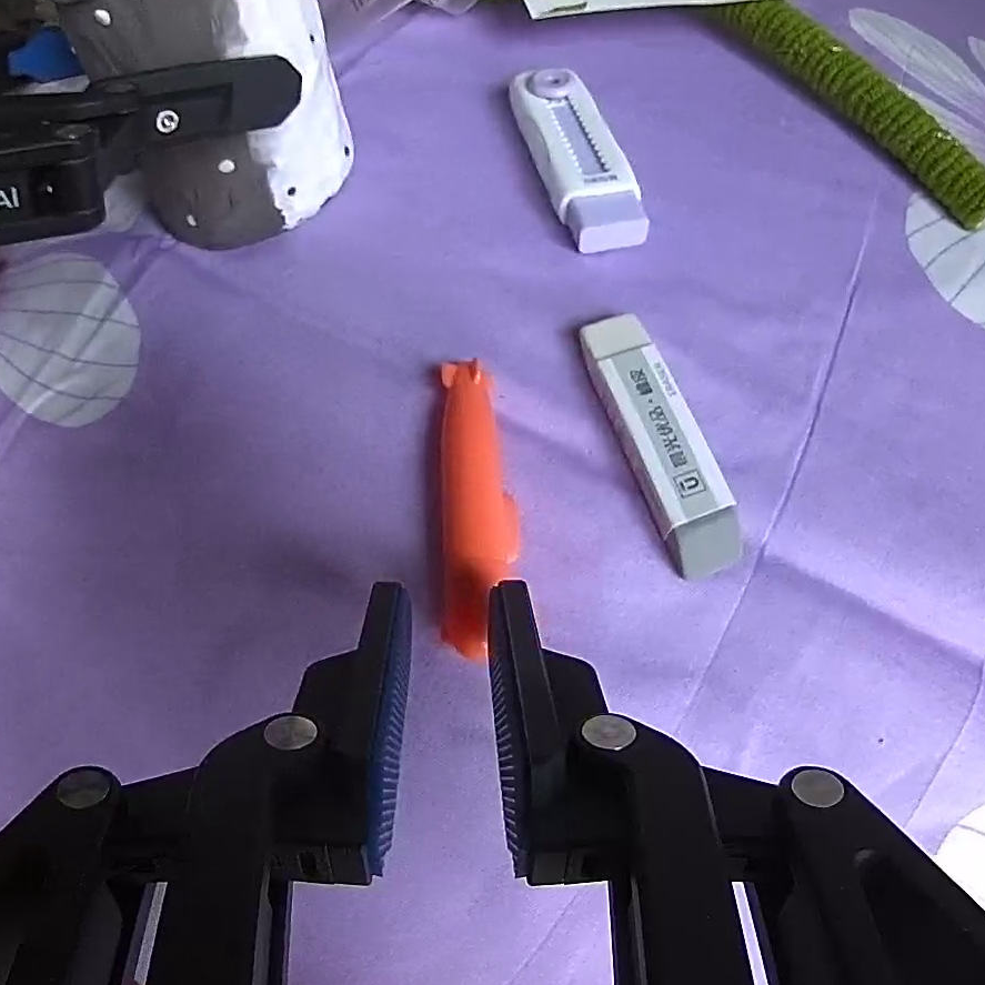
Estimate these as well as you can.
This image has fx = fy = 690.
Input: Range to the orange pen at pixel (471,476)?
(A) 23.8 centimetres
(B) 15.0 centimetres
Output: B
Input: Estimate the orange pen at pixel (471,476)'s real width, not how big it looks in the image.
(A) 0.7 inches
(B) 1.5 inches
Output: A
